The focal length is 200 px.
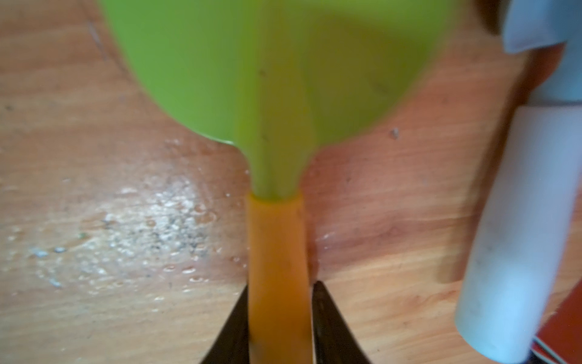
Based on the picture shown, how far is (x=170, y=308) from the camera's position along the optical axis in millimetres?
90

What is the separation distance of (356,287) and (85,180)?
115mm

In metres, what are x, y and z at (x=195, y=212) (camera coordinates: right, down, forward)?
(-0.031, 0.011, 0.071)

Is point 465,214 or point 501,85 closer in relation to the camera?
point 501,85

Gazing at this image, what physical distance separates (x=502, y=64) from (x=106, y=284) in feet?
0.512

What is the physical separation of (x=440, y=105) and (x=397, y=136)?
1.6 centimetres

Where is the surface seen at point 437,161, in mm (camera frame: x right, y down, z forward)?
(57, -6, 76)

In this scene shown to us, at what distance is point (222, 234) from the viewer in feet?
0.252

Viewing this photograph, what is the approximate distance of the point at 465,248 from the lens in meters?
0.102

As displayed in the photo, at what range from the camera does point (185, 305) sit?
3.55 inches

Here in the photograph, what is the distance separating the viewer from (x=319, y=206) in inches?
3.06

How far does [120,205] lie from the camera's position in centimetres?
6.7

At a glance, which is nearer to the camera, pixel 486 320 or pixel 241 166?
pixel 241 166

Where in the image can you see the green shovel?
(276, 79)

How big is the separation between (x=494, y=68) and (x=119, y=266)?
0.144m

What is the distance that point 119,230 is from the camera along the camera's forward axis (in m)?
0.070

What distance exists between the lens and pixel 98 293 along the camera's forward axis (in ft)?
0.266
